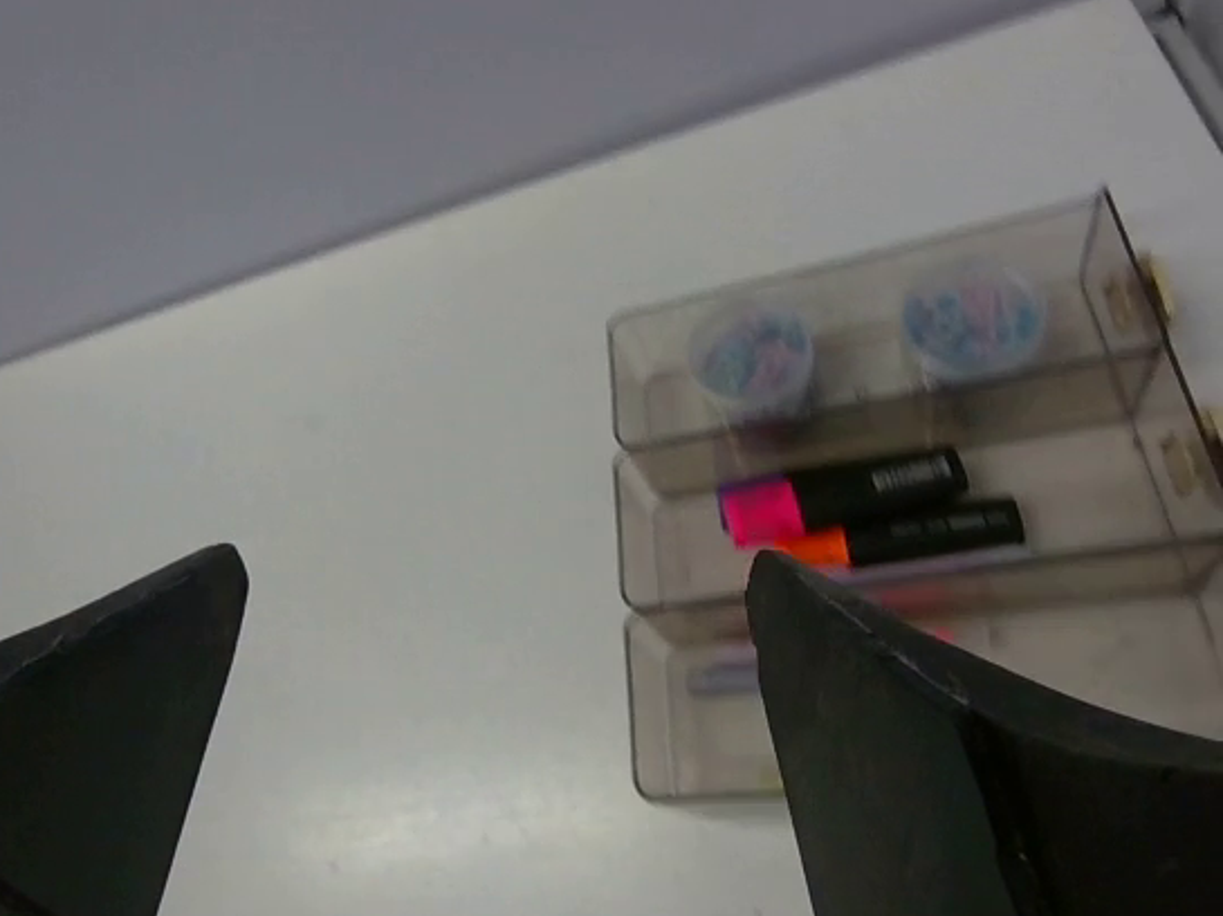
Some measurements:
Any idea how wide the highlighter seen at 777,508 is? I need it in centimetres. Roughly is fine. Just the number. 3
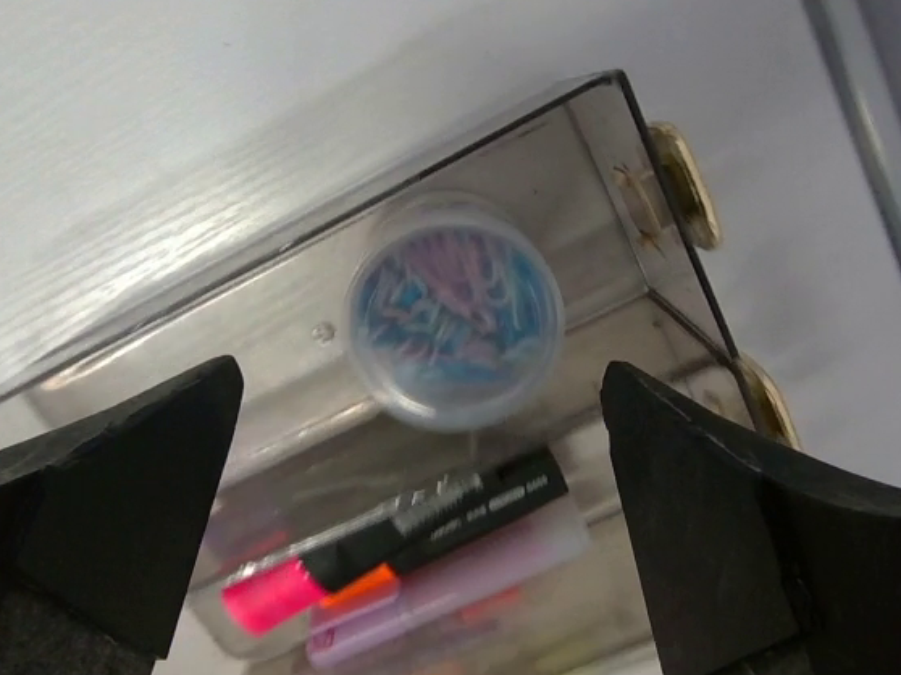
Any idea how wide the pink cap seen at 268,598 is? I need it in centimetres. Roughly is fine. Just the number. 2
